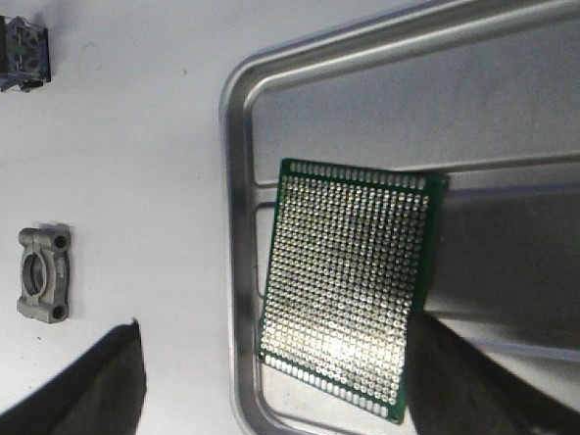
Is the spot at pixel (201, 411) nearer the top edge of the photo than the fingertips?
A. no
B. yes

A.

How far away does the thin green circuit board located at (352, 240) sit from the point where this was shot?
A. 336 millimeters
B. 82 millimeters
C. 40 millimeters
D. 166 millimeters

D.

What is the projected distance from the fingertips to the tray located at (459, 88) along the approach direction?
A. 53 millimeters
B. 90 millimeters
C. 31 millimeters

A.

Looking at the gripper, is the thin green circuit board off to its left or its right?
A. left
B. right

B.

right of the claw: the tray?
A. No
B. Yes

B.

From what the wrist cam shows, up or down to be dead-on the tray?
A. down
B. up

B.

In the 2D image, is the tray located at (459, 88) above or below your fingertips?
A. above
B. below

A.

